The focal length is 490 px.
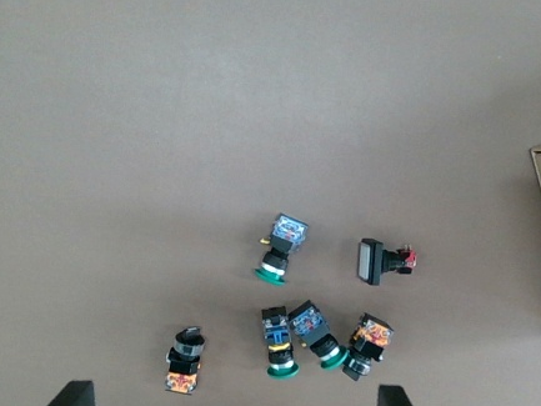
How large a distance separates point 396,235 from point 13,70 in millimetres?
477

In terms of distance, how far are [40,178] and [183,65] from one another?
0.208 m

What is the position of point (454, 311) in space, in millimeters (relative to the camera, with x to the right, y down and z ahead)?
(228, 135, 593)

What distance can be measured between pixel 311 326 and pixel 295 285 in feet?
0.173

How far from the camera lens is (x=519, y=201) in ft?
1.899

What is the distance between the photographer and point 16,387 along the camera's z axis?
0.584 meters

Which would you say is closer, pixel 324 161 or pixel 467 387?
pixel 324 161

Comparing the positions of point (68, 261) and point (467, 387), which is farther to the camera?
point (467, 387)

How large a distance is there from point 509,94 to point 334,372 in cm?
39.4

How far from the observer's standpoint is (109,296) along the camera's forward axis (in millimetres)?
575

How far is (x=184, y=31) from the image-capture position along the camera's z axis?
1.780ft

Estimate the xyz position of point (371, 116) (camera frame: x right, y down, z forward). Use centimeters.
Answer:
(11.7, -9.9, 56.1)

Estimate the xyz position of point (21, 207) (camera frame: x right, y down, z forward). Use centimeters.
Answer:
(-28.8, 0.6, 55.9)

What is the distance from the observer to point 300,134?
560mm

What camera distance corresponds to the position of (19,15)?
0.534 metres

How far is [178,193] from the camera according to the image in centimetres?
56.3

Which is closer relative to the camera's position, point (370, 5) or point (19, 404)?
point (370, 5)

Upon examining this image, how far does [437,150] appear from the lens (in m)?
0.568

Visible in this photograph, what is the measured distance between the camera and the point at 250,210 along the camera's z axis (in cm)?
56.9

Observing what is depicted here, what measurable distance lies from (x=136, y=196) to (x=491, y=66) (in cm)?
43.7

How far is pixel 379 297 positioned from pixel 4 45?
51.8 cm
